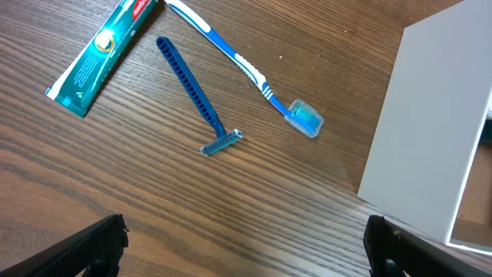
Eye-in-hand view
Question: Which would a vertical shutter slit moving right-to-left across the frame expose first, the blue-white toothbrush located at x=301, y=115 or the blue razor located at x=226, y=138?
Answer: the blue-white toothbrush

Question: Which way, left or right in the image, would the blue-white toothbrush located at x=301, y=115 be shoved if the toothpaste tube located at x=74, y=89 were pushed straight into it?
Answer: right

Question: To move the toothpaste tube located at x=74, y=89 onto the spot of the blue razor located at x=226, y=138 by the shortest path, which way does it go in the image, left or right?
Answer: right

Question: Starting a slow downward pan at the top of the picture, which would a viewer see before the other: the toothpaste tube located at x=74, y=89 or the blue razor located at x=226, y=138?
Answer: the toothpaste tube

